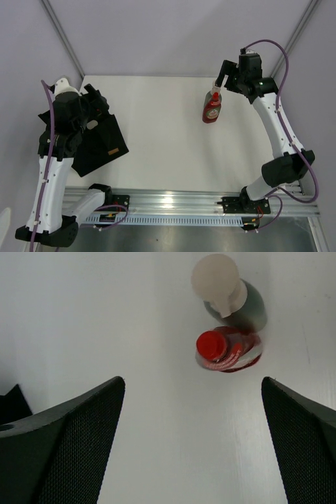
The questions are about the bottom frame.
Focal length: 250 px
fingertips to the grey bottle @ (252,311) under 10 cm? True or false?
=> false
